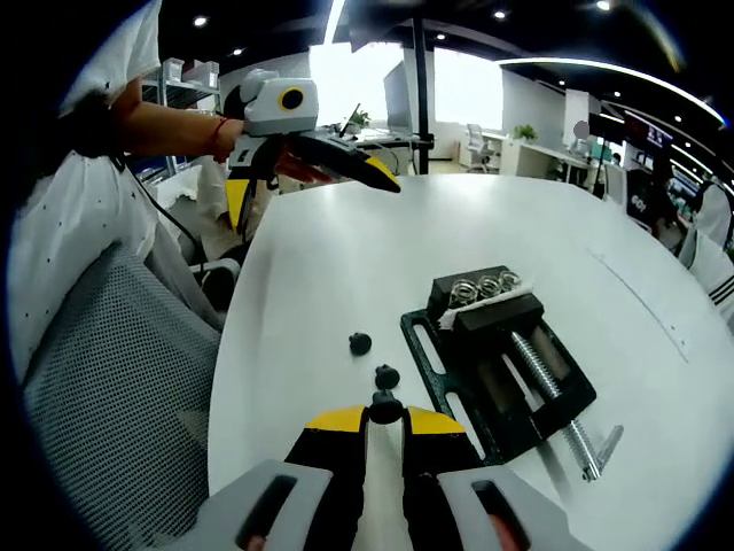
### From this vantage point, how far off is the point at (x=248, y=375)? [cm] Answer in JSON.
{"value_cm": 18.2}

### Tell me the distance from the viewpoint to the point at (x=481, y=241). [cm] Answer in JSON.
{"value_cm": 33.7}

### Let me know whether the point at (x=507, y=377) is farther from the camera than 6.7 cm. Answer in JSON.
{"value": true}

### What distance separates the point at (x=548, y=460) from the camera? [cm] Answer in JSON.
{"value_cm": 11.1}

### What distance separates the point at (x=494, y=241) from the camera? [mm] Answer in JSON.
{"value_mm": 337}

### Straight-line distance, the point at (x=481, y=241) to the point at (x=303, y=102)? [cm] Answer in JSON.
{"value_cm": 30.0}

